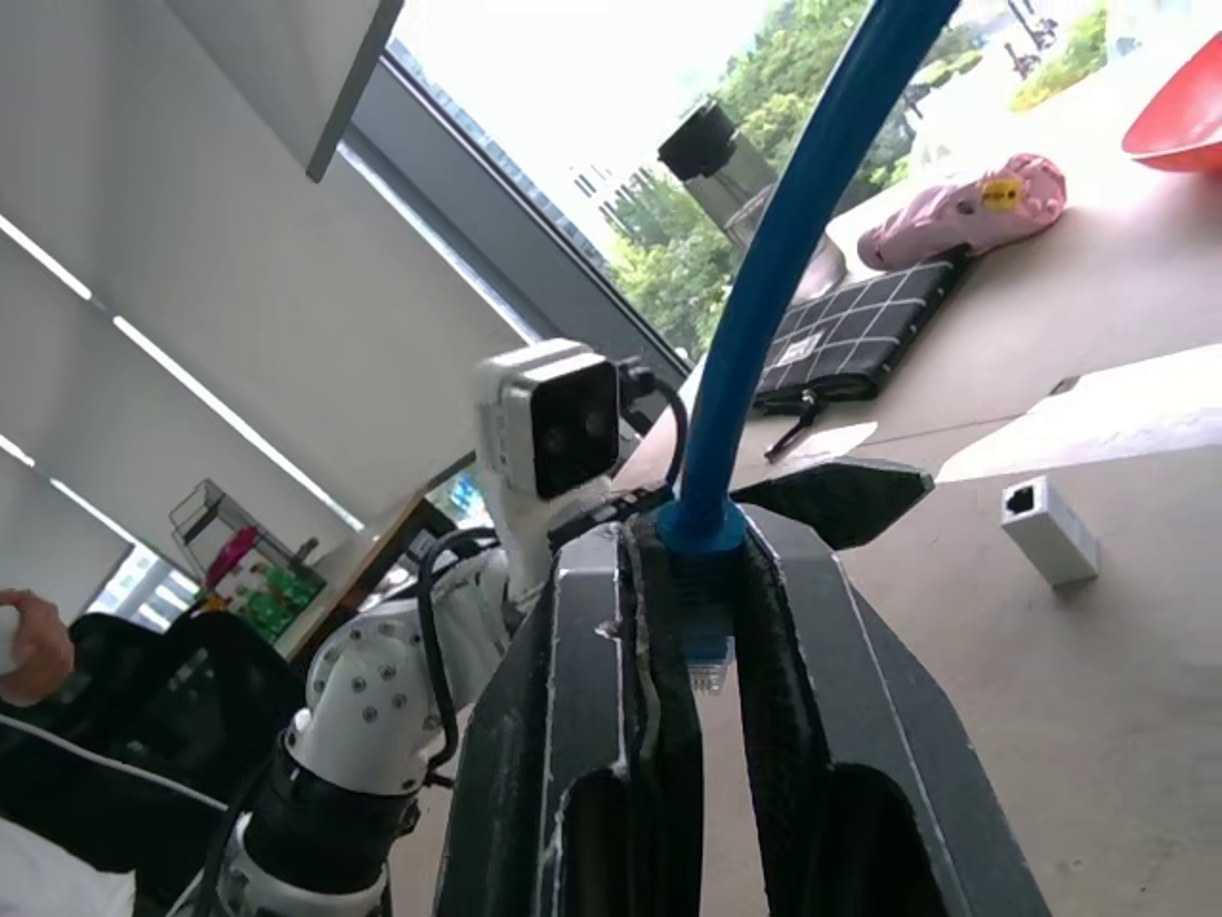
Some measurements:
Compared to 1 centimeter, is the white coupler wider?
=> Yes.
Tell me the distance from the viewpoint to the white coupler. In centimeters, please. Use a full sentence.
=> The camera is separated from the white coupler by 25.7 centimeters.
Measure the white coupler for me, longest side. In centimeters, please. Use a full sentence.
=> The physical length of the white coupler comes to roughly 4.0 centimeters.
